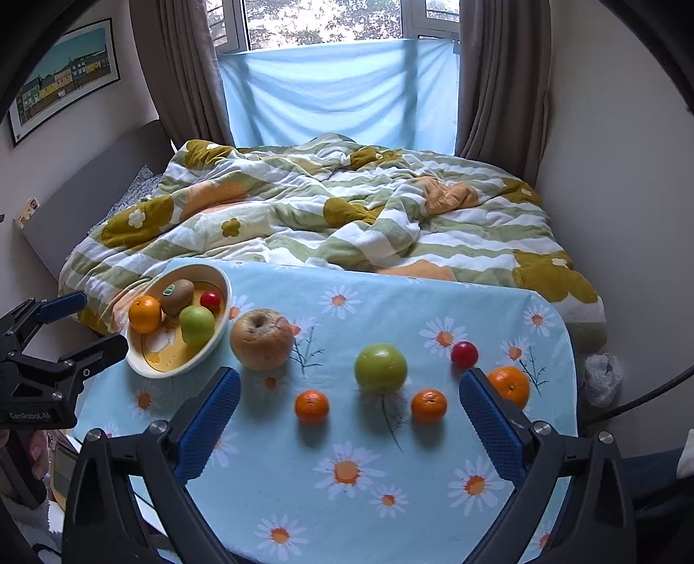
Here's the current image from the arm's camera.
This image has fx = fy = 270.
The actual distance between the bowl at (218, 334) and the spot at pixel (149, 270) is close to 26 inches.
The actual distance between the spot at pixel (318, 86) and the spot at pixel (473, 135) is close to 33 inches.
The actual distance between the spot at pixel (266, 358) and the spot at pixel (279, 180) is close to 32 inches.
